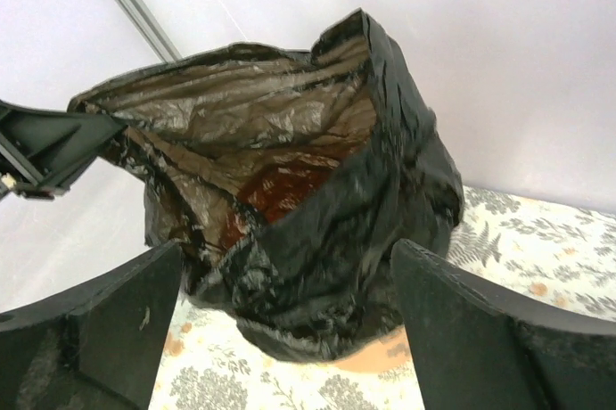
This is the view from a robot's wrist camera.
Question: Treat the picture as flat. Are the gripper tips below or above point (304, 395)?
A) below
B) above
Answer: B

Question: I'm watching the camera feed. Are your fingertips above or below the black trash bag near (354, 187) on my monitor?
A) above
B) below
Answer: B

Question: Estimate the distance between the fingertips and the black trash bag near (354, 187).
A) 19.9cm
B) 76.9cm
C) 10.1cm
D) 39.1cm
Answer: C

